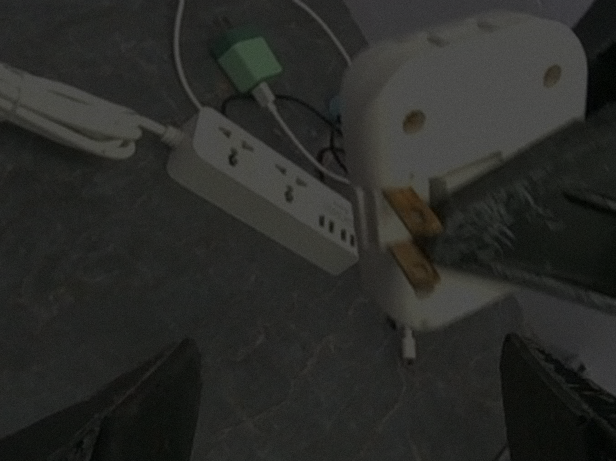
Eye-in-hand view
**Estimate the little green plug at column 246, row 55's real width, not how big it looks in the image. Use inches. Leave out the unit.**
1.7

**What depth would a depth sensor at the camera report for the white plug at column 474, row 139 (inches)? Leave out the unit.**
5.8

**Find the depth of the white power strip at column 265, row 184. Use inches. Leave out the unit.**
19.3

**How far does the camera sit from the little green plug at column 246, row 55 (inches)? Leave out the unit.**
21.8

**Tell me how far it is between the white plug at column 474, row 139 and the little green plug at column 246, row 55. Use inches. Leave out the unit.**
17.4

